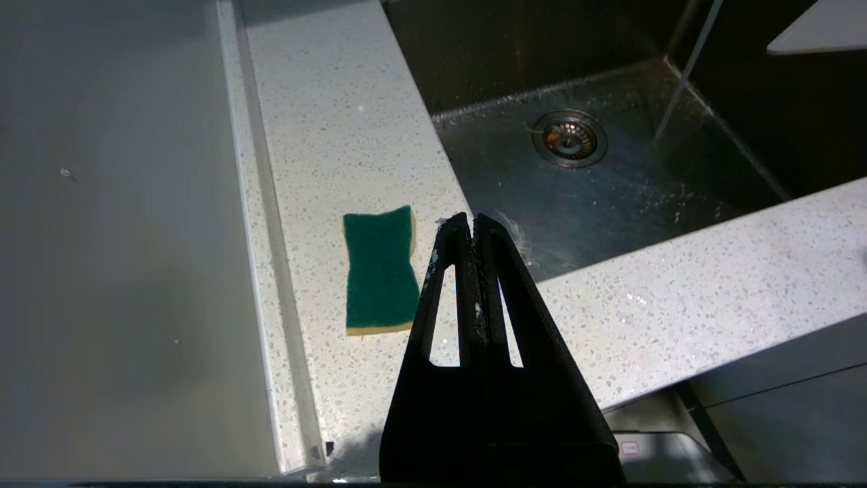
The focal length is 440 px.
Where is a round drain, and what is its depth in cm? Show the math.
Pixel: (570, 139)
Endpoints: (533, 138), (606, 138)
Size in pixels = 606 - 533 = 73 px
Actual size ~ 11.8 cm
Depth = focal length * actual size / size in pixels = 440 * 11.8 / 73 = 71.1 cm
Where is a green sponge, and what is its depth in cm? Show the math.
Pixel: (381, 234)
Endpoints: (349, 273), (412, 268)
Size in pixels = sqrt((412 - 349)**2 + (273 - 268)**2) = 63 px
Actual size ~ 4.9 cm
Depth = focal length * actual size / size in pixels = 440 * 4.9 / 63 = 34.2 cm
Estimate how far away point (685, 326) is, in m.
0.325
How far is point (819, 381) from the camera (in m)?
0.728
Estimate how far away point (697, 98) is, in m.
0.741
